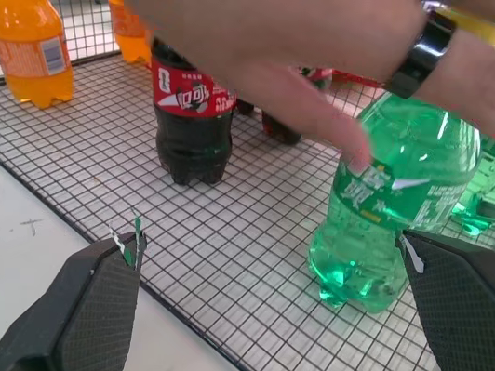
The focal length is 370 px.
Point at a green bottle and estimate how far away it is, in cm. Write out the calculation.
Position in the image: (392, 199)
Edges: (332, 184), (435, 228)
Apparent span = sqrt((435 - 332)**2 + (228 - 184)**2) = 112 px
True span ~ 5.4 cm
Depth = focal length * true span / apparent span = 370 * 5.4 / 112 = 17.8 cm
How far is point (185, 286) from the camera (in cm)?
23.6
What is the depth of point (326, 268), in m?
0.224
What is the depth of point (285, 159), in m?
0.357
